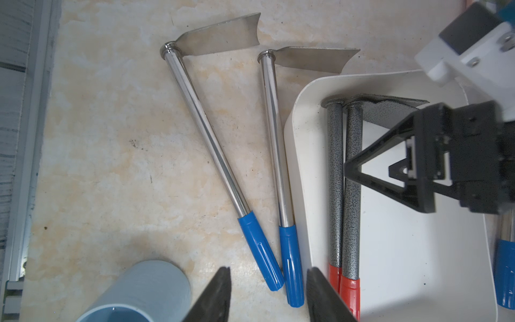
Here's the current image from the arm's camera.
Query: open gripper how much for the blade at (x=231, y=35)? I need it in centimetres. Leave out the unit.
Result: 4.0
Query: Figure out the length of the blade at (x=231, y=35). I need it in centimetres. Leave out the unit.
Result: 11.0
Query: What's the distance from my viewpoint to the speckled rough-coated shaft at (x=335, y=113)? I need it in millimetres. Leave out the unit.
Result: 255
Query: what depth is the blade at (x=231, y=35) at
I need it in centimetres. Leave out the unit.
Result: 25.0
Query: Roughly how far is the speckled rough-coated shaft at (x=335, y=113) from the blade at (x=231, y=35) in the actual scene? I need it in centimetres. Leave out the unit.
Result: 17.8
